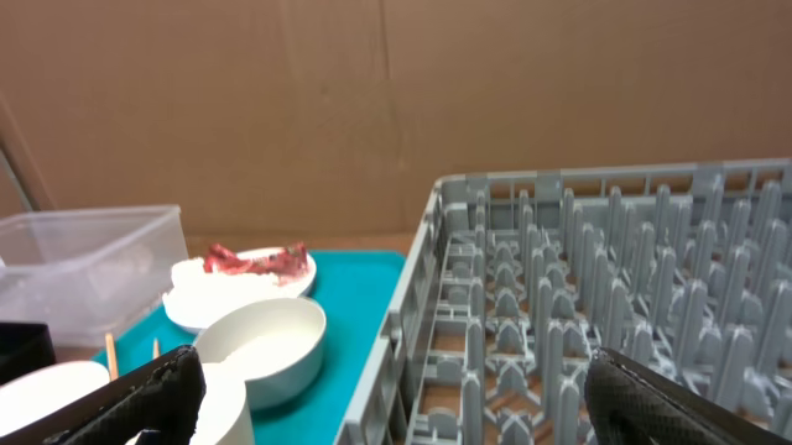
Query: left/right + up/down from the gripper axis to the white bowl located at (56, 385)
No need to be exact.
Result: Left: 29 centimeters / down: 20 centimeters.
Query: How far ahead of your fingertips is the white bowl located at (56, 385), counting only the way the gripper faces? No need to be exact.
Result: Roughly 18 centimeters.
